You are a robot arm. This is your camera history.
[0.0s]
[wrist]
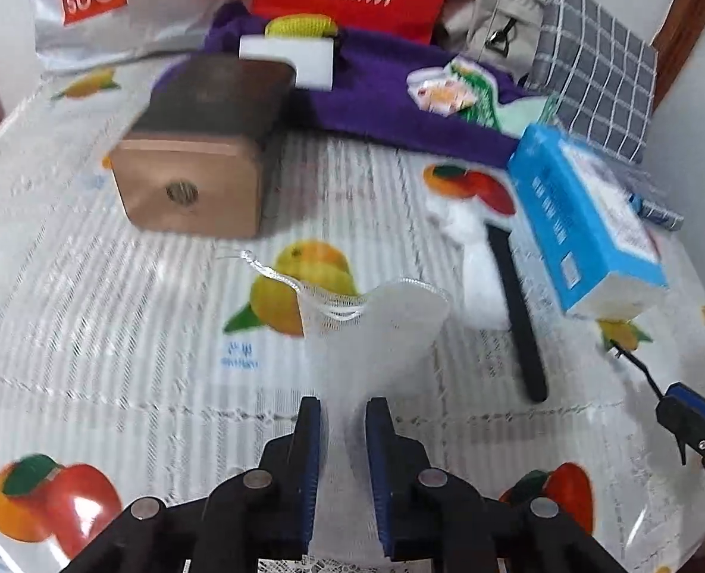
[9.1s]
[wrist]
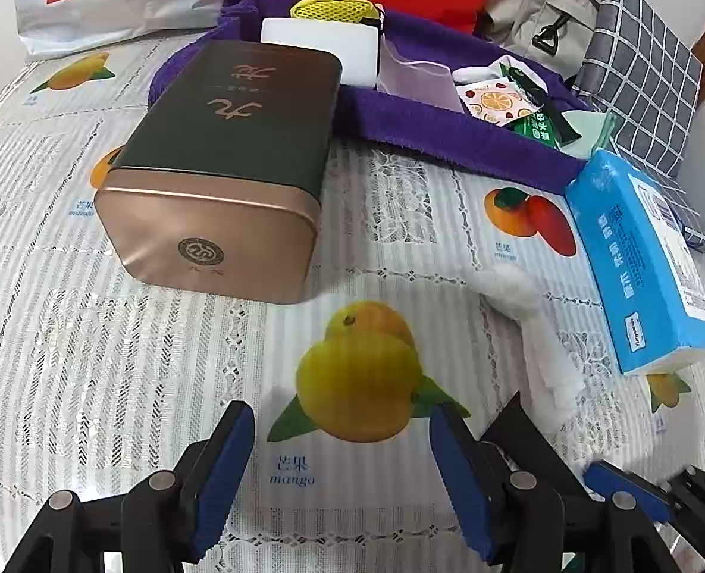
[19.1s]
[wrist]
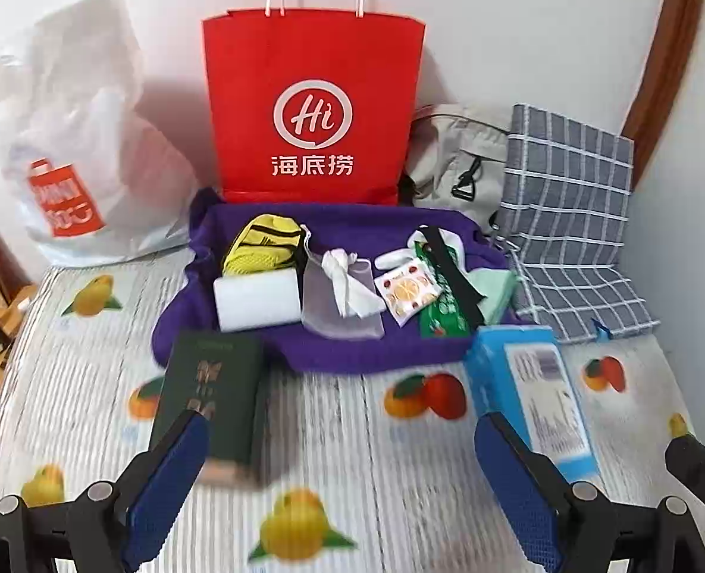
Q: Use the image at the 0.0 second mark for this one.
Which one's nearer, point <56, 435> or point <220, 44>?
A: Point <56, 435>.
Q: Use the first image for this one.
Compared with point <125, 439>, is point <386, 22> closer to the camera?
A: No.
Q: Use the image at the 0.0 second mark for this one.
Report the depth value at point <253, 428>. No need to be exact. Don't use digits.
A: One hundred forty-five millimetres.
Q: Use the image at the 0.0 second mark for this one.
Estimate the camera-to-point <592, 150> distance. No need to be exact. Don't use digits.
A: Two hundred seventy millimetres.
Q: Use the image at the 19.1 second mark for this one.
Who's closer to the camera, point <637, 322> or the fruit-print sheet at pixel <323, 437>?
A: The fruit-print sheet at pixel <323, 437>.
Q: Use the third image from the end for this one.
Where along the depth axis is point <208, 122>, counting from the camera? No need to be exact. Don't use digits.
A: One hundred fifty-eight millimetres.
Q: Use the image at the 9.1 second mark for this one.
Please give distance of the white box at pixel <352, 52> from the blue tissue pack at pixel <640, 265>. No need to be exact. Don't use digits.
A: Two hundred thirty-three millimetres.
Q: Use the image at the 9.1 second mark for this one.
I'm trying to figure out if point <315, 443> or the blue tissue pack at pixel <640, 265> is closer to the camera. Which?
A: Point <315, 443>.
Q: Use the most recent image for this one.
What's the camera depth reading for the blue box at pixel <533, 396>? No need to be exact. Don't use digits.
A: Two hundred seventy-eight millimetres.
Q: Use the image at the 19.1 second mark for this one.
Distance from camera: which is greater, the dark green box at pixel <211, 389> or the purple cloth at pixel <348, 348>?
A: The purple cloth.
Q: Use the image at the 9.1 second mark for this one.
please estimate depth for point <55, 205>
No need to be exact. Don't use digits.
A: One hundred fifty-four millimetres.
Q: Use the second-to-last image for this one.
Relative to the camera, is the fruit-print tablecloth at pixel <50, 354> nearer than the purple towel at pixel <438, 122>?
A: Yes.
